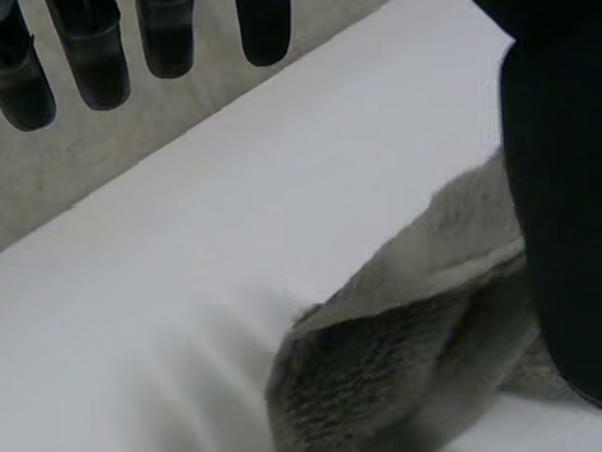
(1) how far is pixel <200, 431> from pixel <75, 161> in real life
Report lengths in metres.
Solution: About 0.450 metres, straight-line.
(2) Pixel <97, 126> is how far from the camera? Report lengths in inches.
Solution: I'd say 24.3 inches.
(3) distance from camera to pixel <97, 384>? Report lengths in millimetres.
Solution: Looks like 300 millimetres.
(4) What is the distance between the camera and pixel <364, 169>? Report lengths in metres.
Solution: 0.395 metres, roughly.
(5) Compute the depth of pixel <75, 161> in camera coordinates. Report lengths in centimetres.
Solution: 61.4 centimetres from the camera.
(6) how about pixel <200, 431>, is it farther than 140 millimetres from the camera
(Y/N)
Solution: Y
